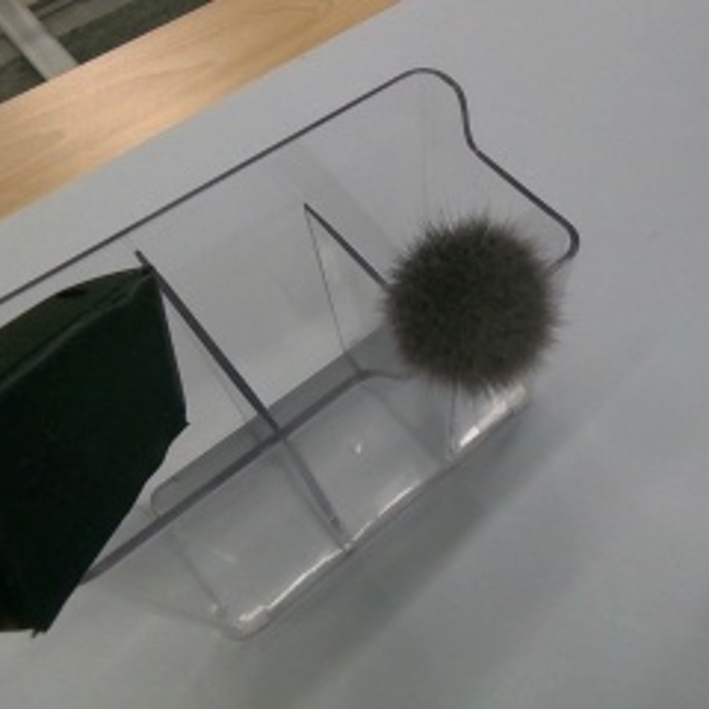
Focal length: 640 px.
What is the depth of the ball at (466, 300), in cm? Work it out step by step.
Physical size ≈ 2.6 cm
Edges: (399, 262), (548, 347)
Size in pixels = √((548 − 399)² + (347 − 262)²) = 172 px
Depth = focal length × physical size ÷ size in pixels = 640 × 2.6 ÷ 172 = 9.7 cm
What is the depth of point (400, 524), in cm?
20.7
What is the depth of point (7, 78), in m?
1.293
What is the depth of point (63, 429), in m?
0.067
